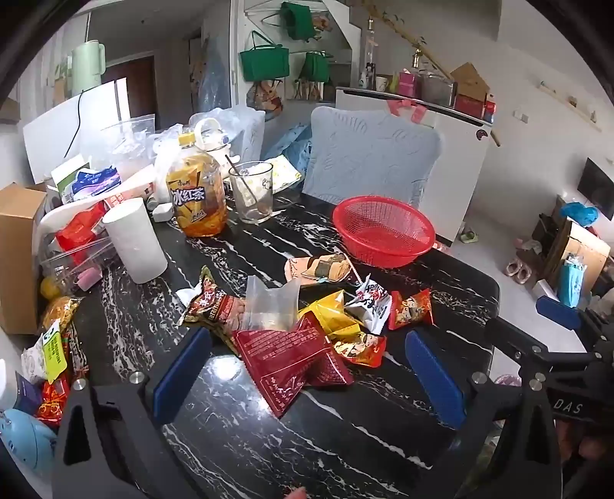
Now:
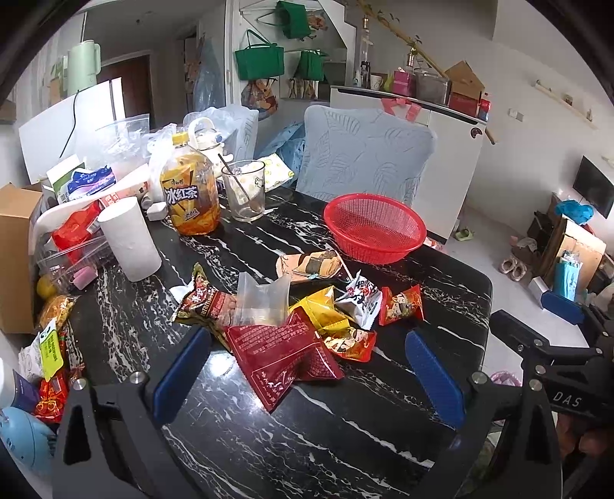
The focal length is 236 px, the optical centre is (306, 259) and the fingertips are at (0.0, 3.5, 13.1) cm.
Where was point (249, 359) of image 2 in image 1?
[258, 364]
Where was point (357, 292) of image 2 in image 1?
[366, 296]
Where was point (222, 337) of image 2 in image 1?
[230, 342]
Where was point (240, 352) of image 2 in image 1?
[249, 358]
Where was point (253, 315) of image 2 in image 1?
[262, 320]
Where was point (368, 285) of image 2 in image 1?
[378, 289]
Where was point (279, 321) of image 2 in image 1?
[288, 325]
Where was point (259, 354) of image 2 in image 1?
[269, 359]
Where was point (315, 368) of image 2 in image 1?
[325, 373]
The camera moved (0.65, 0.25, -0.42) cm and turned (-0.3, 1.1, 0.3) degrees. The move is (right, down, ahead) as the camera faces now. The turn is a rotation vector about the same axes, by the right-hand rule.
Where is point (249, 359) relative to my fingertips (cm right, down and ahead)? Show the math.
Same point in image 1: (258, 364)
Lens distortion: small
Corrected for the turn = (258, 364) rotated by (0.3, -1.1, -0.3) degrees = (254, 363)
Parallax in x = 254 − 249 = 5 px, too small to triangulate
Estimated depth ≈ 21.7 cm
Right of the camera ≈ -5.7 cm
Down from the camera ≈ 10.0 cm
From the fingertips = (right, down, depth) − fingertips = (-5.7, 10.0, 21.7) − (0.0, 3.5, 13.1) = (-5.7, 6.5, 8.6) cm
Between the fingers? no
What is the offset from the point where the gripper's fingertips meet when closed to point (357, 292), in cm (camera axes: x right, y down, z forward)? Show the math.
Same point in image 1: (366, 296)
Lens distortion: small
Corrected for the turn = (366, 296) rotated by (0.3, -1.1, -0.3) degrees = (361, 294)
Parallax in x = 361 − 357 = 4 px, too small to triangulate
Estimated depth ≈ 29.8 cm
Right of the camera ≈ 6.6 cm
Down from the camera ≈ 4.2 cm
From the fingertips = (right, down, depth) − fingertips = (6.6, 4.2, 29.8) − (0.0, 3.5, 13.1) = (6.6, 0.7, 16.7) cm
Between the fingers? no
